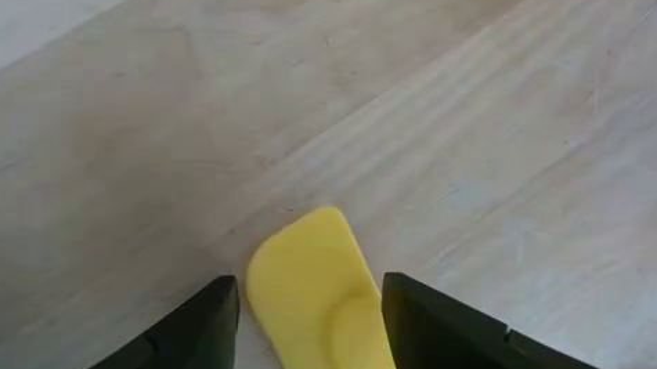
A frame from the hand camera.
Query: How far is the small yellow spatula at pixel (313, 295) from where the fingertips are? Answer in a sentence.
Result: The gap between the jaw tips and the small yellow spatula at pixel (313, 295) is about 0.6 cm.
